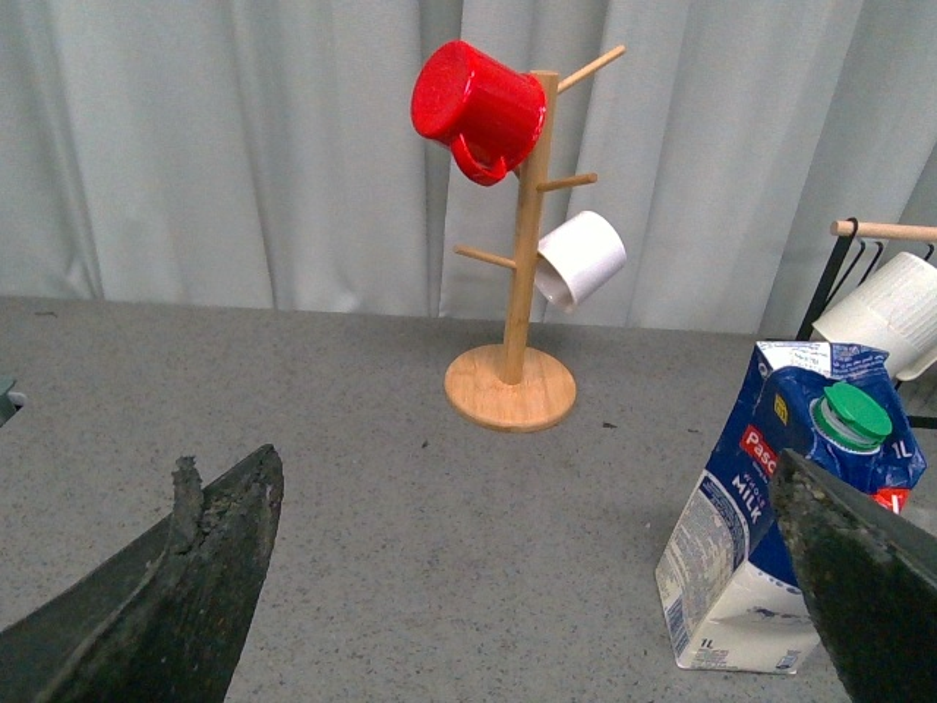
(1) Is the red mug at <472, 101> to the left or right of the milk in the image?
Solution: left
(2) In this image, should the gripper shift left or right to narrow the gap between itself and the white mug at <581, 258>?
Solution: right
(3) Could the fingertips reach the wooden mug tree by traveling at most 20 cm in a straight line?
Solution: nope
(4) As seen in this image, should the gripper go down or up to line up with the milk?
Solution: down
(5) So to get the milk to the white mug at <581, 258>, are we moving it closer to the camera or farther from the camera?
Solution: farther
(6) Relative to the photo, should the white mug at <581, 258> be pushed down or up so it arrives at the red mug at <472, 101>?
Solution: up
